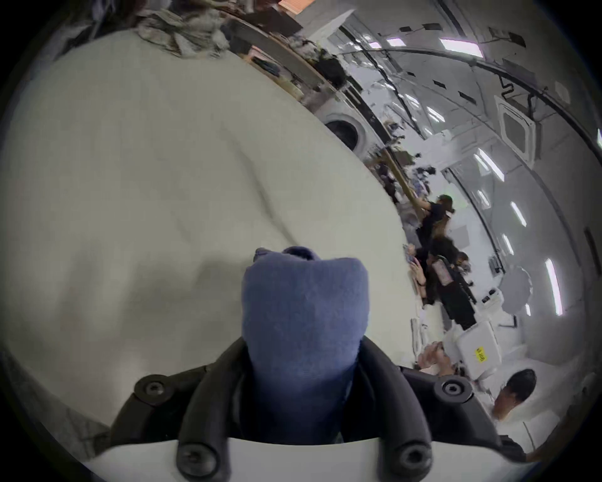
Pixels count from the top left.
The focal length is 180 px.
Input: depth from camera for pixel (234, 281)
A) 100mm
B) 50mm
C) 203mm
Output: C
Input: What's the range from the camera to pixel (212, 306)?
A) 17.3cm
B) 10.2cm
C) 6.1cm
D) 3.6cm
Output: A
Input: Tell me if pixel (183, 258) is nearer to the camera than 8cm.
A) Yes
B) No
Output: B
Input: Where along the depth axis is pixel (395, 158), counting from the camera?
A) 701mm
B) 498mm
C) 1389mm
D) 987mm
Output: C
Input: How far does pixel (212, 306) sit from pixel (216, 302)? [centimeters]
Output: 0.6cm.
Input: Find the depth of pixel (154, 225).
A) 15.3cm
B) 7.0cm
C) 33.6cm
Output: A
